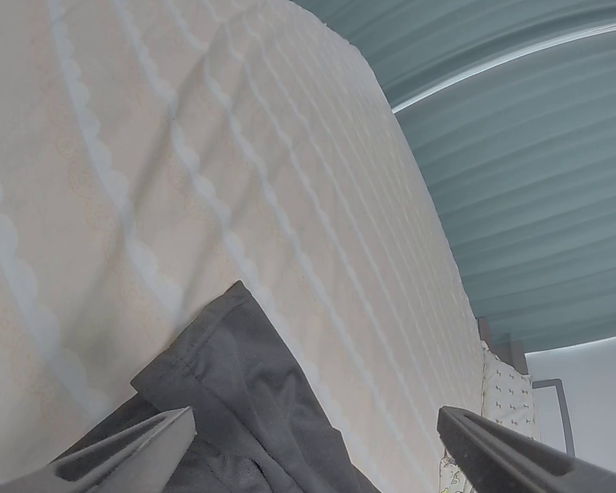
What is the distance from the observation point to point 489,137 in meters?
1.181

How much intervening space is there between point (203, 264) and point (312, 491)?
0.222 metres

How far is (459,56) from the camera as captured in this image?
43.02 inches

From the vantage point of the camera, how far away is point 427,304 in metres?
0.618

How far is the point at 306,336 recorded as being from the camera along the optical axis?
26.1cm

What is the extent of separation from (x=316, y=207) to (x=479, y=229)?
4.665 feet

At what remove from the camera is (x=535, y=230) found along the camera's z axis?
3.985ft

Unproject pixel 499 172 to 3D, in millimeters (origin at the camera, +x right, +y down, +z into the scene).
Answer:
(1002, -421, 1221)

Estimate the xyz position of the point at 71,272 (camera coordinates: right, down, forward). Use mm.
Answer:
(-135, 11, 123)

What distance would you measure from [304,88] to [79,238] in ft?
1.456

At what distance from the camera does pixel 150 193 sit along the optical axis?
7.13 inches

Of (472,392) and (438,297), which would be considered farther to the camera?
(472,392)

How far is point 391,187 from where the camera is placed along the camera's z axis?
661 mm

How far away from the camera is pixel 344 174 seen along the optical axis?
17.88 inches

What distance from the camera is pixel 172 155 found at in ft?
0.673

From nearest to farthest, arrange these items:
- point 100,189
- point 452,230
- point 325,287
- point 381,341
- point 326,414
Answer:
point 100,189 < point 326,414 < point 325,287 < point 381,341 < point 452,230

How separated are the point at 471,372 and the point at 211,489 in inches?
43.58

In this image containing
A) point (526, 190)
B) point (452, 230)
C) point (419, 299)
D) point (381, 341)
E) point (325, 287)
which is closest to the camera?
point (325, 287)

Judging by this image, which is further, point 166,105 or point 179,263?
point 166,105

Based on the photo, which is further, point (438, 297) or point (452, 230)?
point (452, 230)

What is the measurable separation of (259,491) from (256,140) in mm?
337

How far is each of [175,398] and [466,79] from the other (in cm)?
162.2

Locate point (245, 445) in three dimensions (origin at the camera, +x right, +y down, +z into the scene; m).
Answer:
(-0.046, 0.139, 0.154)
